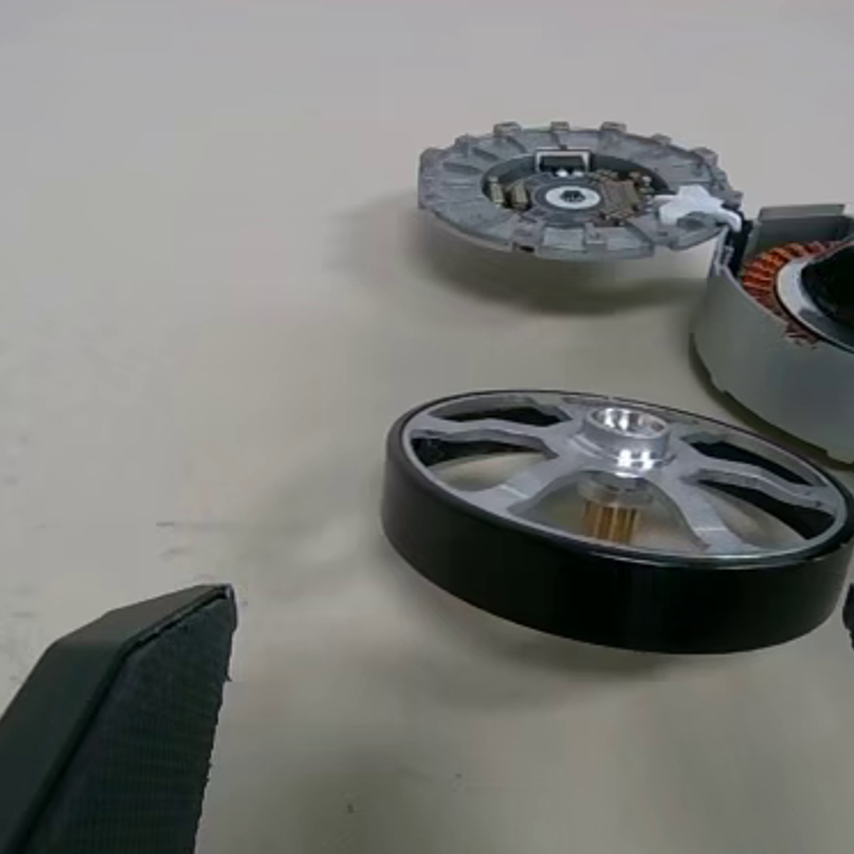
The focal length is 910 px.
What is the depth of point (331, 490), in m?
0.187
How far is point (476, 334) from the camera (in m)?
0.237
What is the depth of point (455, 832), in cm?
13.3
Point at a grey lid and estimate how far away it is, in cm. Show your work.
Position in the image: (556, 191)
Edges: (418, 191), (735, 191)
Size in the image = 735 − 418 = 317 px
True size ≈ 8.7 cm
Distance = focal length × true size / size in the image = 910 × 8.7 / 317 = 25.0 cm
